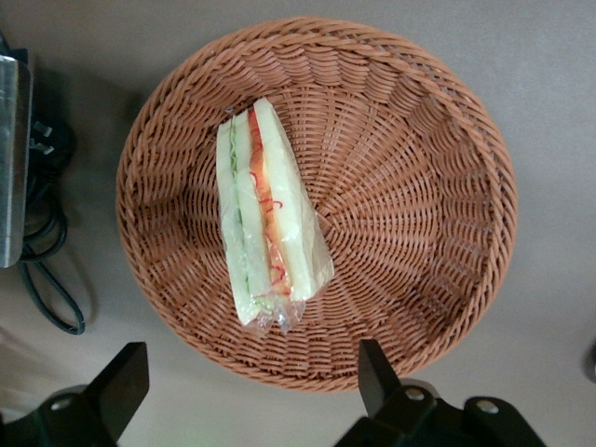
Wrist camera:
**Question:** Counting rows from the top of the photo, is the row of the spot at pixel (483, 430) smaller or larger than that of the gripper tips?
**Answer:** The row number is larger for the spot at pixel (483, 430).

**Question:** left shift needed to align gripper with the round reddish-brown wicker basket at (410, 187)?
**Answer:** no

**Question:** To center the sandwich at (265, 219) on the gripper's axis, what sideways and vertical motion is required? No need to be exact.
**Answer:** To point right at the sandwich at (265, 219), I need to shift 1 cm to the left and 5 cm up.

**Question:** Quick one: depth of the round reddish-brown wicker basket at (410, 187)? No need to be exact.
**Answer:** The distance from the camera to the round reddish-brown wicker basket at (410, 187) comes out to 28 cm.

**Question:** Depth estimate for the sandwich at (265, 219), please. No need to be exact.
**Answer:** The depth of the sandwich at (265, 219) is 22 cm.

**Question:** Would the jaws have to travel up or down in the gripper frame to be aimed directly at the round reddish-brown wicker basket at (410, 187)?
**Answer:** For pointing at the round reddish-brown wicker basket at (410, 187), the required vertical shift in the end effector's frame is up.

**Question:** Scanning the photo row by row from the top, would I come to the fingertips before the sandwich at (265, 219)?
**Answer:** No.

